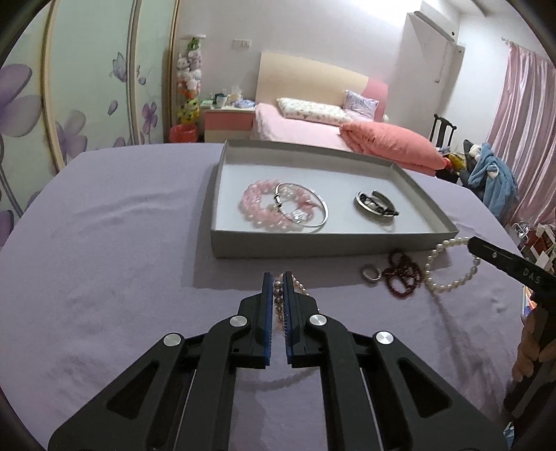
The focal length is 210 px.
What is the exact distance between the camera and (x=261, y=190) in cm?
26.6

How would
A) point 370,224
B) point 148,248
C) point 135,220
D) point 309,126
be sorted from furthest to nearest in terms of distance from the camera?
point 309,126 > point 370,224 > point 135,220 > point 148,248

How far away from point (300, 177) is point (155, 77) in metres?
1.81

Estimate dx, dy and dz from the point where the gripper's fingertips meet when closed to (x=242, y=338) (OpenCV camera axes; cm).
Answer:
(-1.3, 0.7, -5.9)

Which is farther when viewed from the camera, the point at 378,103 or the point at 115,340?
the point at 378,103

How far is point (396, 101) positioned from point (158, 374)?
2.96 metres

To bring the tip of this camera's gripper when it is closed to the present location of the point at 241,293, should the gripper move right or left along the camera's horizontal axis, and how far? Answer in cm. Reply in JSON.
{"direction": "left", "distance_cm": 2.9}

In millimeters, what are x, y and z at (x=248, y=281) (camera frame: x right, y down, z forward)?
(-24, 47, 175)

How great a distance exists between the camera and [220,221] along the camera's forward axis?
0.722 feet

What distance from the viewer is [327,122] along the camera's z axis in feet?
5.59

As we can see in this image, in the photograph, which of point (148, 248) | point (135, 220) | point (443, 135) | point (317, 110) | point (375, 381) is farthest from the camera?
point (443, 135)

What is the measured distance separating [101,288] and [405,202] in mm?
435

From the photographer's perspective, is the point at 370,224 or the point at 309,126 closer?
the point at 370,224

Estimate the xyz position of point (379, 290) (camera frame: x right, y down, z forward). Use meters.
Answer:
(0.099, 0.064, 0.185)

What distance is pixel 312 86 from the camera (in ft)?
5.99

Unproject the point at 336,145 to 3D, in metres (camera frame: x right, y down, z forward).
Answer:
(0.406, -0.550, 1.363)

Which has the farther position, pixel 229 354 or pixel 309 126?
pixel 309 126

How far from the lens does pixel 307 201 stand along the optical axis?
257 mm

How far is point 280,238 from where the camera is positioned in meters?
0.18

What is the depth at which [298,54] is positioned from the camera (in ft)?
5.32

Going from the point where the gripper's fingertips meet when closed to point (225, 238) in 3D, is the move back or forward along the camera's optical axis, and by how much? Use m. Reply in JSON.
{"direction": "forward", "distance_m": 0.039}

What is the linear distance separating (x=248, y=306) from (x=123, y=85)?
148.8cm

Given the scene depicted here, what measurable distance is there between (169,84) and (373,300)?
7.408 feet

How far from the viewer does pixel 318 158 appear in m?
0.35

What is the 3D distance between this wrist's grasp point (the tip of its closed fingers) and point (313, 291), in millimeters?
60

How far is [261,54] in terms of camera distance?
1.58 m

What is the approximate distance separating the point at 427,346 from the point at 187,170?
0.37m
